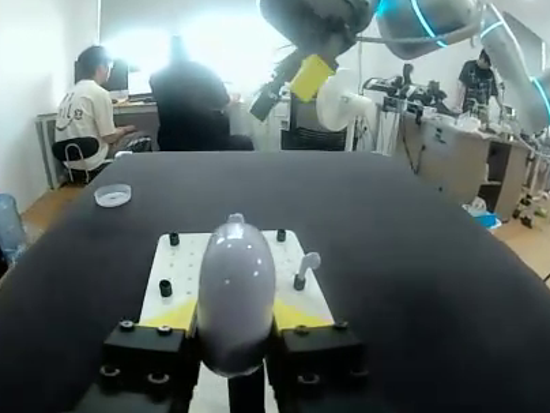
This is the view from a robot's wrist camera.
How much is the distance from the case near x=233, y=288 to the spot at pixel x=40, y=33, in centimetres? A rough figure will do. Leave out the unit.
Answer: 279
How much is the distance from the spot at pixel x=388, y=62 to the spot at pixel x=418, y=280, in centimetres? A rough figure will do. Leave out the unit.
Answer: 301
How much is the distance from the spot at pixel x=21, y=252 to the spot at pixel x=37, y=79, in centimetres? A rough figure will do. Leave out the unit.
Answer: 151
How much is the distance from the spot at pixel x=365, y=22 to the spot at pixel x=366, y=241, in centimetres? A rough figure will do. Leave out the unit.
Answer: 29
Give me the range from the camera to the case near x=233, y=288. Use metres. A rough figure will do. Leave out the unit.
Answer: 0.08
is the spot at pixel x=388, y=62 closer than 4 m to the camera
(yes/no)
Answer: Yes
